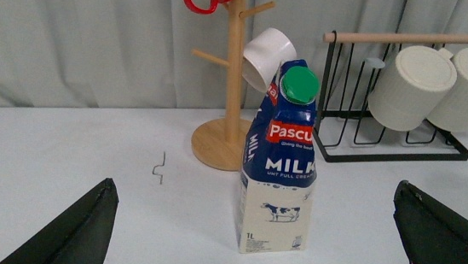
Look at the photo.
Is the gripper currently to the right of the milk, so that it must move left? Answer yes or no.
=> no
How far does the milk lie from the point of view of this shot (inches)? Just the number.
=> 11.5
